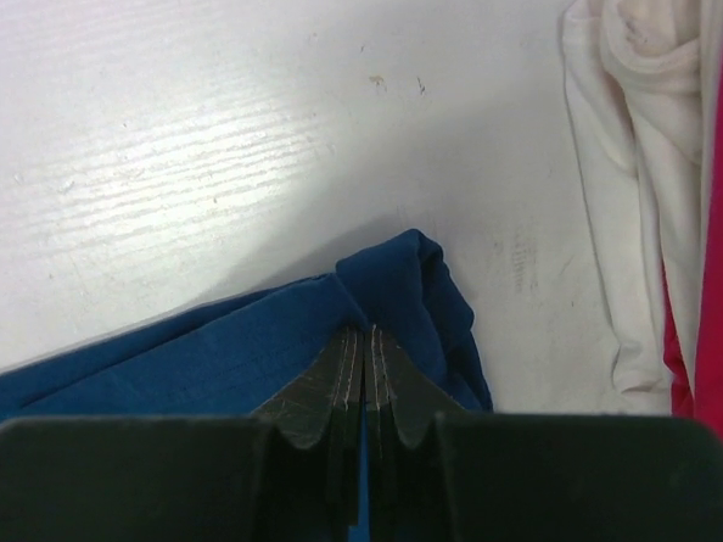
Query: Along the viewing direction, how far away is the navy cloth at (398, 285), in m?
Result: 0.164 m.
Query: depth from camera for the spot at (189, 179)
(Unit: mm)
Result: 179 mm.
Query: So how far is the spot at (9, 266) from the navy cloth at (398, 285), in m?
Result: 0.149 m.
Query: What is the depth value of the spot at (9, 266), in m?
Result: 0.182 m.
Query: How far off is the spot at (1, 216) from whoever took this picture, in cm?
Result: 17.7 cm.
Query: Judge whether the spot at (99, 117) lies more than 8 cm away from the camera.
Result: Yes.
